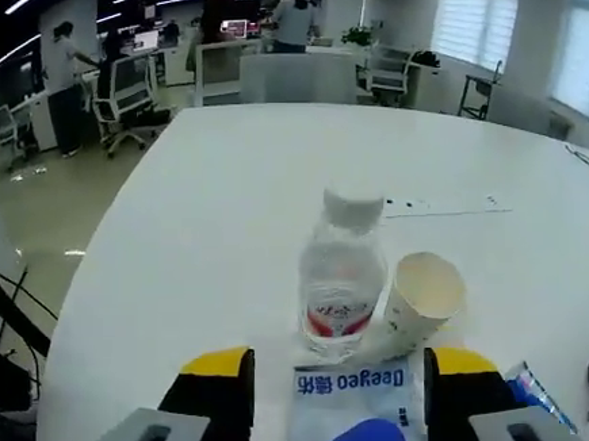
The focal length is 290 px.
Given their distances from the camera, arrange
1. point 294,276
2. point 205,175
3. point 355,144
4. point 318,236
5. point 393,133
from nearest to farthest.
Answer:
point 318,236 → point 294,276 → point 205,175 → point 355,144 → point 393,133

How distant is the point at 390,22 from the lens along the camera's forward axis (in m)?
4.447

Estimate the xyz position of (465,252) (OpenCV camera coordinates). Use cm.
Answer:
(24.0, 4.5, 35.2)

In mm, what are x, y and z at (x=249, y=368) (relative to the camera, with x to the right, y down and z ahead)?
(-18, 54, 95)

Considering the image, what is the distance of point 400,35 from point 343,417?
563.4cm

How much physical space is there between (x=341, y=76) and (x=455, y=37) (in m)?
3.473

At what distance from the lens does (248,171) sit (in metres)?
0.514

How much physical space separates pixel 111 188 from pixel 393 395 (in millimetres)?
2325

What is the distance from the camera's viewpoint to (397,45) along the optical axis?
4.279 m

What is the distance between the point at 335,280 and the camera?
164 mm

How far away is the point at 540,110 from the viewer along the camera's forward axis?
3.766ft

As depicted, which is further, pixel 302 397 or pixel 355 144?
pixel 355 144

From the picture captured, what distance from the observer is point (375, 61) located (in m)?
2.783

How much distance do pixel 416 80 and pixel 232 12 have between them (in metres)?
2.205

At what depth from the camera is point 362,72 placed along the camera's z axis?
9.261ft

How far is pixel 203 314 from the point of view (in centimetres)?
28.0

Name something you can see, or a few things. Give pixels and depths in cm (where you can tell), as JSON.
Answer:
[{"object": "paper cup", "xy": [421, 294], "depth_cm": 20.8}, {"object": "counter", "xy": [251, 175], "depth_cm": 50.1}, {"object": "water bottle", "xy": [341, 273]}]

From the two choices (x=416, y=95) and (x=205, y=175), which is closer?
(x=205, y=175)
